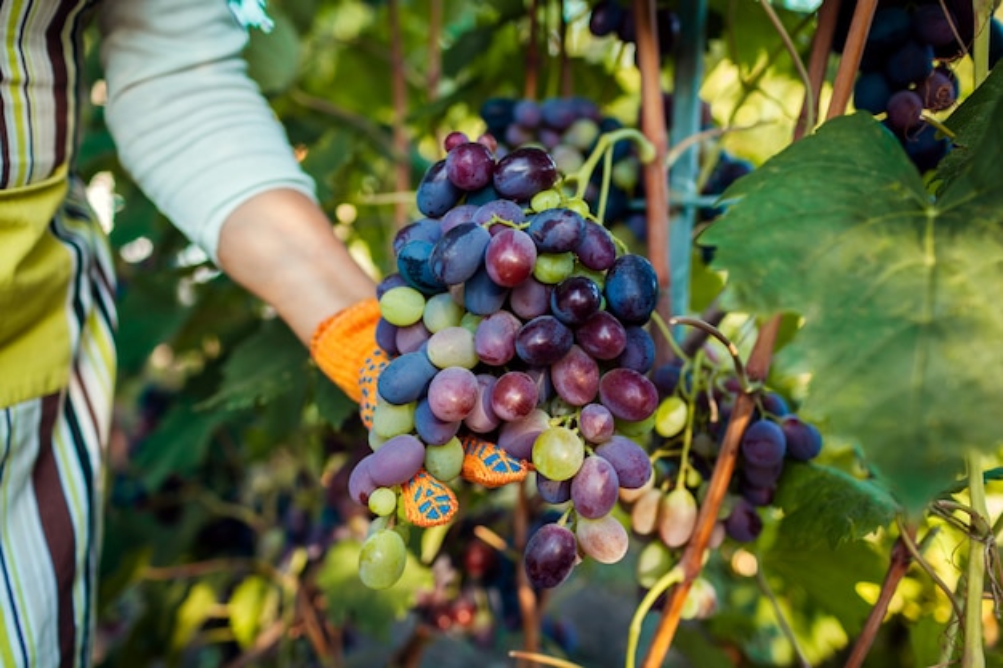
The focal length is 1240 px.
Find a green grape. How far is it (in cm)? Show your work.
Location: (382, 559)
Edge pixels: (372, 588), (391, 531)
Span in pixels = sqrt((391 - 372)**2 + (588 - 531)**2) = 60 px
Actual span ~ 2.9 cm
Depth = focal length * actual span / span in pixels = 1240 * 2.9 / 60 = 59.9 cm
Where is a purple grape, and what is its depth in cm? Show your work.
Location: (632, 289)
Edge pixels: (632, 255), (632, 324)
Span in pixels = 324 - 255 = 69 px
Actual span ~ 3.3 cm
Depth = focal length * actual span / span in pixels = 1240 * 3.3 / 69 = 59.3 cm
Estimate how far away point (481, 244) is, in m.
0.583
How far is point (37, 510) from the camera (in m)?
0.795
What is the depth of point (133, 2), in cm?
84.3
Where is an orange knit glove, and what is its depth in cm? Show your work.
Location: (351, 353)
Edge pixels: (345, 309), (367, 426)
Span in pixels = sqrt((367 - 345)**2 + (426 - 309)**2) = 119 px
Actual span ~ 7.3 cm
Depth = focal length * actual span / span in pixels = 1240 * 7.3 / 119 = 76.1 cm
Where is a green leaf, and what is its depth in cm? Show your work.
Location: (829, 507)
Edge pixels: (774, 500), (894, 513)
Span in pixels = sqrt((894 - 774)**2 + (513 - 500)**2) = 121 px
Actual span ~ 6.9 cm
Depth = focal length * actual span / span in pixels = 1240 * 6.9 / 121 = 70.7 cm
